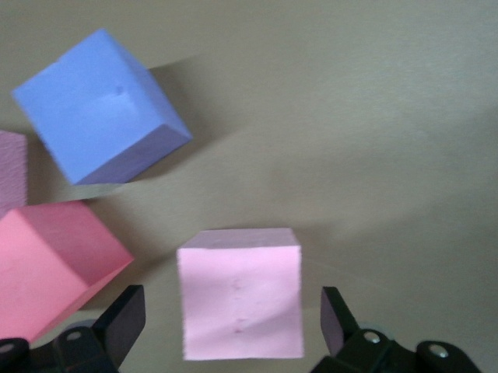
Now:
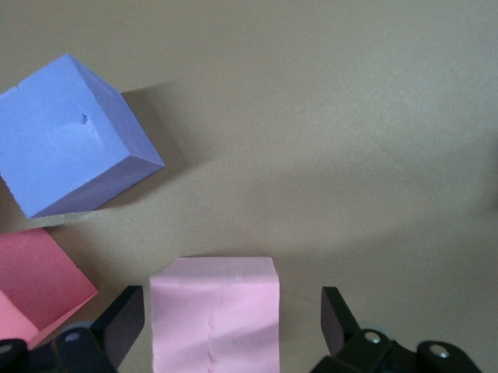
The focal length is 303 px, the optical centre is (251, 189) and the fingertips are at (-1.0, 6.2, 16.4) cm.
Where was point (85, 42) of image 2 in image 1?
[111, 21]
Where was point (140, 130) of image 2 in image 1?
[168, 103]
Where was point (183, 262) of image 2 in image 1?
[208, 234]
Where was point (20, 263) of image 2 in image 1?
[65, 229]
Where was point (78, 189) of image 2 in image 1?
[117, 156]
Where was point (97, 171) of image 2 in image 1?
[134, 139]
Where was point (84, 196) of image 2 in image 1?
[121, 166]
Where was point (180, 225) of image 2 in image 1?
[207, 196]
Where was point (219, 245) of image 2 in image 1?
[242, 217]
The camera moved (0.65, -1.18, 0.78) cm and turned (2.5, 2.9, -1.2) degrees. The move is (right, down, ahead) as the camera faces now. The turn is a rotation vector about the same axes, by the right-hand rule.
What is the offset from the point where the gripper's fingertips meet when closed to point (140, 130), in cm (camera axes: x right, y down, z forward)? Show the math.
Match in image 1: (168, 103)
Lens distortion: small
Without the rotation = (168, 103) rotated by (-2.5, -2.9, 1.2) degrees = (154, 114)
Parallax in y = 114 - 130 = -16 px
Pixels from centre = 114 - 189 = -75 px
Depth = (focal length * move down - pixels from centre * move ahead) / parallax = (303 * (-1.18) - (-75) * 0.78) / (-16) = (-357.54 - (-58.5)) / (-16) = -299.04 / (-16) = 18.7 cm
Right of the camera = (x - centre x) * depth / focal length = (140 - 251) * 18.7 / 303 = -6.9 cm
Down from the camera = (y - centre y) * depth / focal length = (130 - 189) * 18.7 / 303 = -3.6 cm
From the fingertips = (right, down, depth) - fingertips = (-6.9, -3.6, 18.7) - (-1.0, 6.2, 16.4) = (-5.9, -9.8, 2.3) cm
Between the fingers? no
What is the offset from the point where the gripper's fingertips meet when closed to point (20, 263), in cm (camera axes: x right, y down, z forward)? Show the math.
Match in image 1: (65, 229)
Lens distortion: small
Without the rotation = (65, 229) rotated by (-2.5, -2.9, 1.2) degrees = (41, 240)
Parallax in y = 240 - 263 = -23 px
Pixels from centre = 240 - 189 = 51 px
Depth = (focal length * move down - pixels from centre * move ahead) / parallax = (303 * (-1.18) - 51 * 0.78) / (-23) = (-357.54 - 39.78) / (-23) = -397.32 / (-23) = 17.3 cm
Right of the camera ~ -13.4 cm
Down from the camera ~ 4.3 cm
From the fingertips = (right, down, depth) - fingertips = (-13.4, 4.3, 17.3) - (-1.0, 6.2, 16.4) = (-12.4, -1.9, 0.9) cm
Between the fingers? no
